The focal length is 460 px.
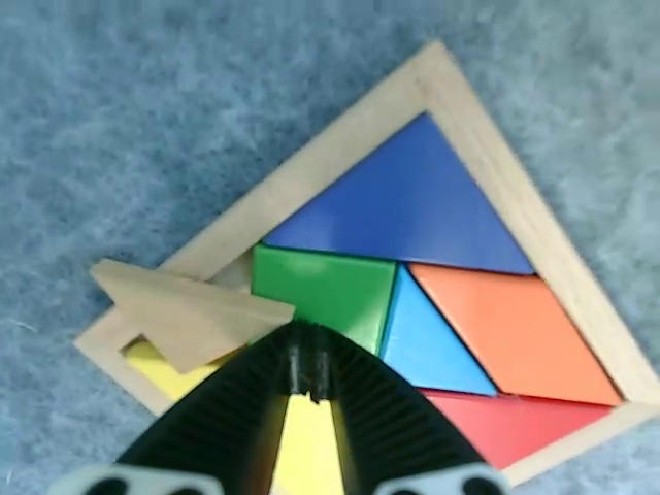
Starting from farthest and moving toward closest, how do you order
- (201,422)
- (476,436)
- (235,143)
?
(476,436), (235,143), (201,422)

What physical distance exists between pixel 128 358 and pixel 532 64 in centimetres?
12.8

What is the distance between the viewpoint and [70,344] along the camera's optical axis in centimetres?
13.7

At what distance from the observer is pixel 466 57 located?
10.4cm

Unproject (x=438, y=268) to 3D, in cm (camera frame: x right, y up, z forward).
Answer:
(2.4, -0.5, 11.5)

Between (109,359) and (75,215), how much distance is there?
0.041 m

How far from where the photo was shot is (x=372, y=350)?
124 mm

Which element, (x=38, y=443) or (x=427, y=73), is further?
(x=38, y=443)

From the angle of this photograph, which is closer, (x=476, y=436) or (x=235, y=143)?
(x=235, y=143)

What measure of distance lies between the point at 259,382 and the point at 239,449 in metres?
0.018

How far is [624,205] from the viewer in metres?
0.118

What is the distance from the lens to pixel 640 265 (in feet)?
0.410

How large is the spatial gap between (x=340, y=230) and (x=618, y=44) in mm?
74

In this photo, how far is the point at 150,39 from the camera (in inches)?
4.08

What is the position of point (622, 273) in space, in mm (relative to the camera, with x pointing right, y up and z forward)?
(75, -7, 126)

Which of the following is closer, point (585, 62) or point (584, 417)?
point (585, 62)

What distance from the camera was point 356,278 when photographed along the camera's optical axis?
116 mm

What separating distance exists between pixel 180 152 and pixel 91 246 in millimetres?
37

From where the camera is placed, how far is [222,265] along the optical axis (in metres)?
0.117

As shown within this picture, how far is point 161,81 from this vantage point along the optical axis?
107 millimetres

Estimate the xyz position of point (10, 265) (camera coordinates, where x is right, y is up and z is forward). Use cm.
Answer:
(-9.0, -0.5, 12.7)

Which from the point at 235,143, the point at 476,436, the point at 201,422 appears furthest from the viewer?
the point at 476,436

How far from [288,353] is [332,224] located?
0.033m
